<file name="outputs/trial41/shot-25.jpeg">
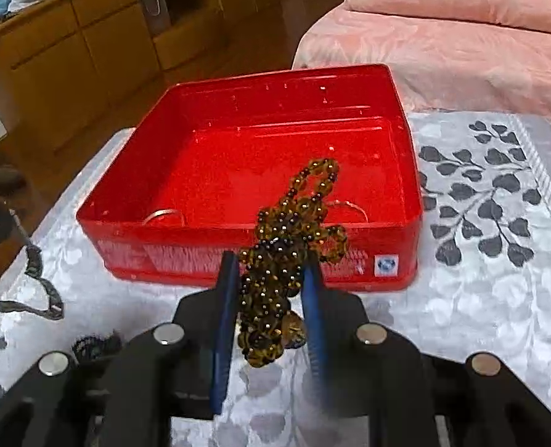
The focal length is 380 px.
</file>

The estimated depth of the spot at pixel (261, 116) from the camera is 41.9 cm.
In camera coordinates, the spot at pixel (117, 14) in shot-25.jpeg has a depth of 144.1 cm.
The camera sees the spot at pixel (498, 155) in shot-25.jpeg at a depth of 32.3 cm.
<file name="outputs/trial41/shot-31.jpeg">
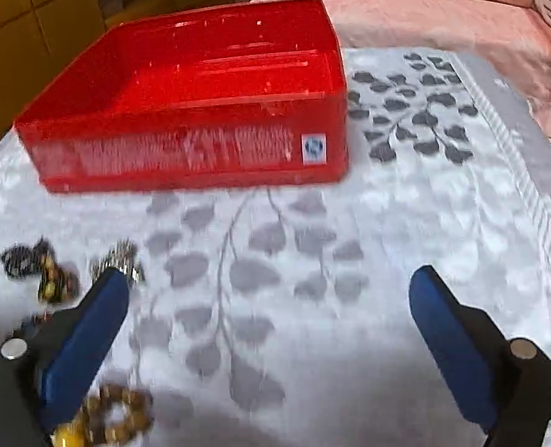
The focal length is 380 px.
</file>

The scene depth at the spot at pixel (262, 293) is 19.9 cm.
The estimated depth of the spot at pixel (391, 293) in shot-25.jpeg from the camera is 25.1 cm.
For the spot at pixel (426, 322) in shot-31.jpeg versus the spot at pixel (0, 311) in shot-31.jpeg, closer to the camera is the spot at pixel (426, 322) in shot-31.jpeg.
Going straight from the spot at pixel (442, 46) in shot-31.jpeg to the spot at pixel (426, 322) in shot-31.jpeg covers 68.5 cm.
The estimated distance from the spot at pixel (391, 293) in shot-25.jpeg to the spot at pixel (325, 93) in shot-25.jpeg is 23.4 cm.
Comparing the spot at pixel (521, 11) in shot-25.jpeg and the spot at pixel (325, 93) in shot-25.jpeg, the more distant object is the spot at pixel (521, 11) in shot-25.jpeg.
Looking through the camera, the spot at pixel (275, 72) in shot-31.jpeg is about 37.6 cm away.
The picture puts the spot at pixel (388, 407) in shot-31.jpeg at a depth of 15.0 cm.
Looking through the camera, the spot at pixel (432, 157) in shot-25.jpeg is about 34.0 cm away.
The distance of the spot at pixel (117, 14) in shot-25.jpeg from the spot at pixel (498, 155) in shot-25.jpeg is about 171.2 cm.
